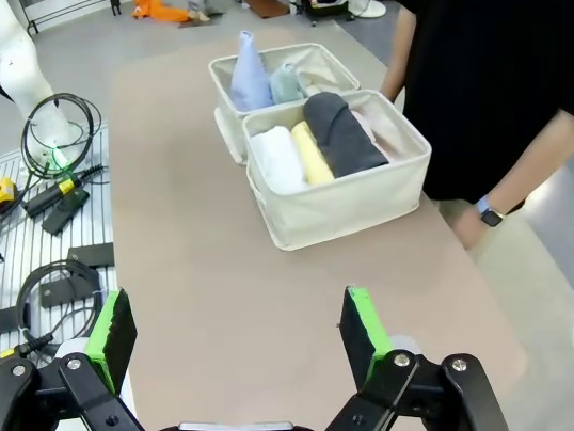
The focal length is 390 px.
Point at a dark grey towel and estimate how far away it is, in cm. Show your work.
Pixel: (346, 147)
Opposite edges: (321, 150), (358, 123)
Size in pixels = √((358 - 321)² + (150 - 123)²) = 46 px
Physical size ≈ 7.9 cm
Distance = focal length · physical size / size in pixels = 390 · 7.9 / 46 = 67.0 cm
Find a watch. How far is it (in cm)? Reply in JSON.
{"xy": [491, 217], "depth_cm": 63.5}
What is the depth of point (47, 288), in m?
0.799
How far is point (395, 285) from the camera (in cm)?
58.1
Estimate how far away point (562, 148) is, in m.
0.482
